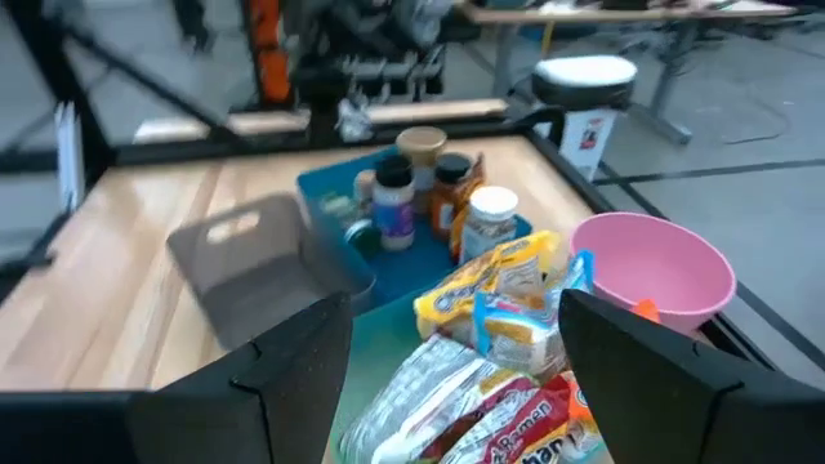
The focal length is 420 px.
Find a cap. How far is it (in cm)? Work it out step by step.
Pixel: (494, 200)
Edge pixels: (471, 203), (517, 203)
Apparent size = 517 − 471 = 46 px
Actual size ≈ 4.5 cm
Distance from the camera = focal length × actual size / apparent size = 420 × 4.5 / 46 = 41.1 cm
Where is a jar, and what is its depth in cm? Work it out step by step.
Pixel: (487, 231)
Edge pixels: (464, 223), (515, 228)
Apparent size = √((515 − 464)² + (228 − 223)²) = 51 px
Actual size ≈ 5.2 cm
Distance from the camera = focal length × actual size / apparent size = 420 × 5.2 / 51 = 42.8 cm
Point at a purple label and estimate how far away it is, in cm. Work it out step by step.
Pixel: (391, 217)
Edge pixels: (374, 220), (413, 219)
Apparent size = √((413 − 374)² + (220 − 219)²) = 39 px
Actual size ≈ 4.6 cm
Distance from the camera = focal length × actual size / apparent size = 420 × 4.6 / 39 = 49.5 cm
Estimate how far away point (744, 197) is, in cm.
213.5
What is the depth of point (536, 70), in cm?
192.1
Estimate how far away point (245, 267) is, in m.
0.483
